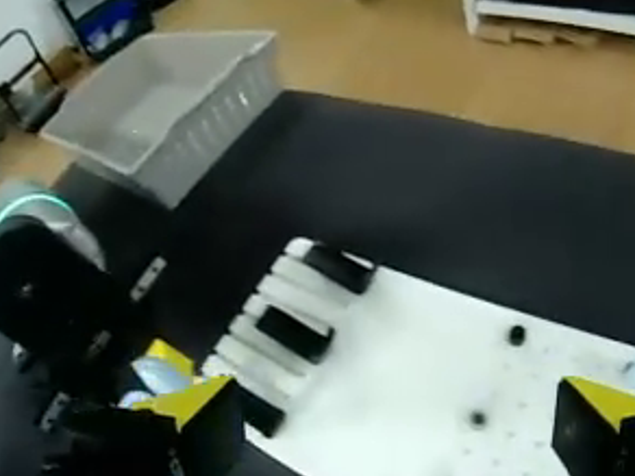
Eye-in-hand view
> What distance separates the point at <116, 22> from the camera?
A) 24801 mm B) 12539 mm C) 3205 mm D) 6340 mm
C) 3205 mm
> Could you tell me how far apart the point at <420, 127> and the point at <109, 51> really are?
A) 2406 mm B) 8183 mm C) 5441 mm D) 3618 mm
D) 3618 mm
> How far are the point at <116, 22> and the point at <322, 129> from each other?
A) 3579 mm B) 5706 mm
A) 3579 mm
